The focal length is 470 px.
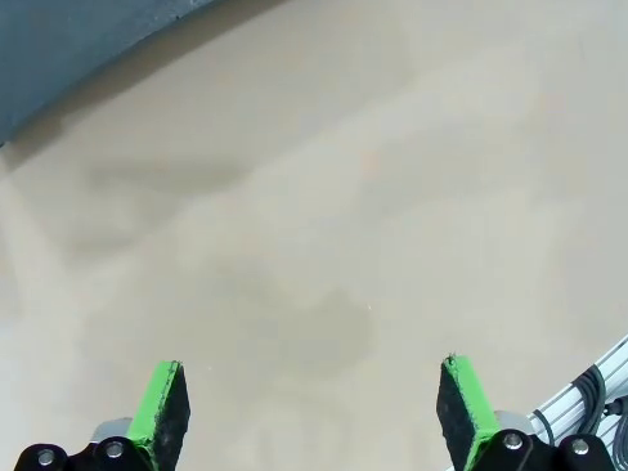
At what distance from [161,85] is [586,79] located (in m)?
0.25

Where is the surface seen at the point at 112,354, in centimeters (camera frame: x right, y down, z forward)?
(-11.3, 6.7, 23.8)

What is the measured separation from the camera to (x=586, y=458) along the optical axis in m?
0.08

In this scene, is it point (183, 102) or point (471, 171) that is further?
point (471, 171)

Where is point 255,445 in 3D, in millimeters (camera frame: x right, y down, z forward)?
(-35, 127, 260)

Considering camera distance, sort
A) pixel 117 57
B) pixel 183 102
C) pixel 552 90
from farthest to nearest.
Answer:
pixel 552 90
pixel 183 102
pixel 117 57

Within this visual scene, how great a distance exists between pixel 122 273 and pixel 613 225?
30.8 cm

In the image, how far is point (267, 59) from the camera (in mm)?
223

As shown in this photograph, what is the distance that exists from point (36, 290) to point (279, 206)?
14.5cm

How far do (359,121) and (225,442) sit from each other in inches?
7.85

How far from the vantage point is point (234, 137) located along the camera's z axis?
22.8cm

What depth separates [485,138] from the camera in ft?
0.81

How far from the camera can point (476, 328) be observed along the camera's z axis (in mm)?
266

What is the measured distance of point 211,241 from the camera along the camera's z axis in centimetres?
23.5

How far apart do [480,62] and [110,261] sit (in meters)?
0.23

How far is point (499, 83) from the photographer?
9.52 inches

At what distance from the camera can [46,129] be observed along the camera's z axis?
0.697ft

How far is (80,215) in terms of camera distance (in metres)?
0.22

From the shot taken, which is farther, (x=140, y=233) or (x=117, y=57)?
(x=140, y=233)

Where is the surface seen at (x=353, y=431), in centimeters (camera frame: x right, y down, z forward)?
(2.5, 12.0, 26.7)

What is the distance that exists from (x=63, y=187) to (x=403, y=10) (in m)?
0.20

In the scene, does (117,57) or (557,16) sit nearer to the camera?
(117,57)

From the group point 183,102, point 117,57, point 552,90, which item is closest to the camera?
point 117,57
